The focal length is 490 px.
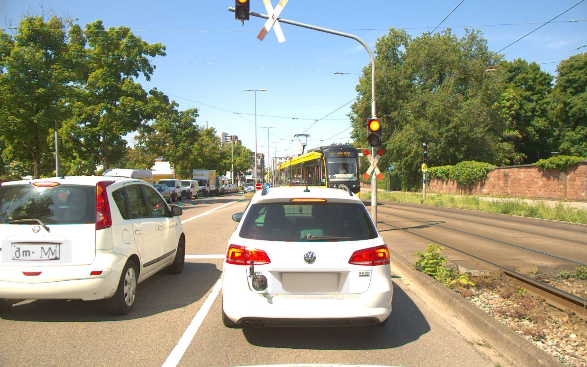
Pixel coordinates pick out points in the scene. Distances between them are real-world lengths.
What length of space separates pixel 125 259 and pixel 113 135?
29.9m

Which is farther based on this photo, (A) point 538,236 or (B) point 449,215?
(B) point 449,215

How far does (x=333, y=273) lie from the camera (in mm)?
4426

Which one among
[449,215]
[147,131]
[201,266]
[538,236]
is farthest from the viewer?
[147,131]

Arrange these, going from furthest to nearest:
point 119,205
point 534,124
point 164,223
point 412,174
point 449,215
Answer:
point 534,124 > point 412,174 > point 449,215 > point 164,223 > point 119,205

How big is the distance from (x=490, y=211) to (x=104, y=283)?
1831cm

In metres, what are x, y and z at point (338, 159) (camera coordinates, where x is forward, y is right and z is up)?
(30.20, 2.46, 1.22)

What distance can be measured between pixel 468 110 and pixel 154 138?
110 ft

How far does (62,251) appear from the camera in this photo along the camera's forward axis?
5229mm

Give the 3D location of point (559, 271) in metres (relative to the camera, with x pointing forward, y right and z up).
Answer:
(7.93, 4.20, -1.39)

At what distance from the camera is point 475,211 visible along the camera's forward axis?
2166 centimetres

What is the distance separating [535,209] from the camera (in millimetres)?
17369

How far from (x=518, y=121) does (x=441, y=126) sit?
3268 centimetres

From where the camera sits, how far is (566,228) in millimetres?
13924

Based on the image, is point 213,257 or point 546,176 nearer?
point 213,257

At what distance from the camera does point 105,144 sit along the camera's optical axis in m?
33.9

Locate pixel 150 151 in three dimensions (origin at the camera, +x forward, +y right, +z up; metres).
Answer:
(45.96, -13.74, 2.58)

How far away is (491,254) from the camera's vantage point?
9.06 m

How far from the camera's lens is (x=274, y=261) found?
4647 mm

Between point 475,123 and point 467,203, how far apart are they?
1156 inches

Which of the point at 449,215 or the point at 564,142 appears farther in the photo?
the point at 564,142

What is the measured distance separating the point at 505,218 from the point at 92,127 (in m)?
30.0

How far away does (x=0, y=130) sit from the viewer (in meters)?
22.3
